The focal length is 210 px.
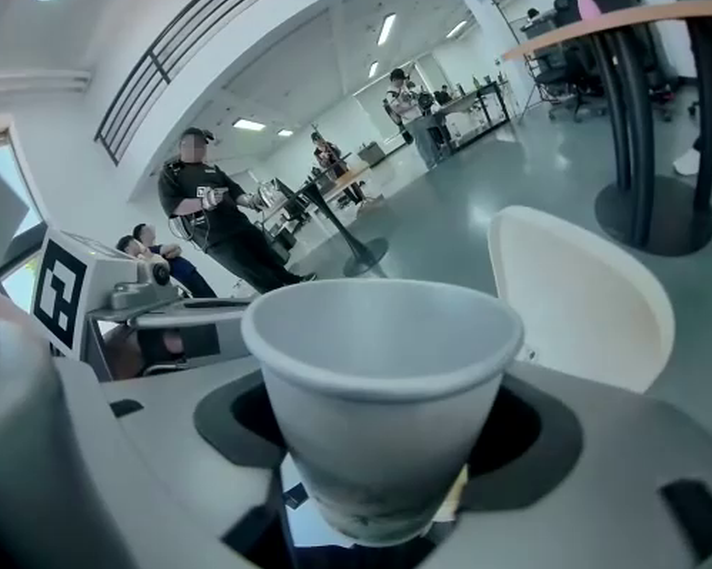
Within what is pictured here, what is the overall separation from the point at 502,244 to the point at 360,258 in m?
1.613

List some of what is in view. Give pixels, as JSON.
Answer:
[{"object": "white paper cup", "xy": [381, 378]}, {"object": "tall round table", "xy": [642, 101]}]

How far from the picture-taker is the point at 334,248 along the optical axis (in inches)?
94.04

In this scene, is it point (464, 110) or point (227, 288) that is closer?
point (464, 110)

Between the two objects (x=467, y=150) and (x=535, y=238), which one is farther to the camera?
(x=467, y=150)

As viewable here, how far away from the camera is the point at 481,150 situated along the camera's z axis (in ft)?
5.665

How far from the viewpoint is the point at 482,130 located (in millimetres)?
1964

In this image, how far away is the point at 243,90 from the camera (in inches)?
94.24

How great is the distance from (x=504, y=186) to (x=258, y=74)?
12.181ft

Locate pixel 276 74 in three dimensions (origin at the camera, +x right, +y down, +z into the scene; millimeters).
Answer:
(-1454, -3351, 2486)

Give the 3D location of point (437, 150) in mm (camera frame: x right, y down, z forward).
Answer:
(1126, -1876, 2522)

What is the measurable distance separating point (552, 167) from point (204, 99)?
3526mm

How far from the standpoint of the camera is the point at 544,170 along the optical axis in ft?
3.083

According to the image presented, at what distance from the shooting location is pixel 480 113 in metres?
2.071

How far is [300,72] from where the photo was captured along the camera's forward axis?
2.770m

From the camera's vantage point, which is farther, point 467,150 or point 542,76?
point 467,150

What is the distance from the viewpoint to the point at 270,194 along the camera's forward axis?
1.444m

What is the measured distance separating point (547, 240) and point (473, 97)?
2.912 meters
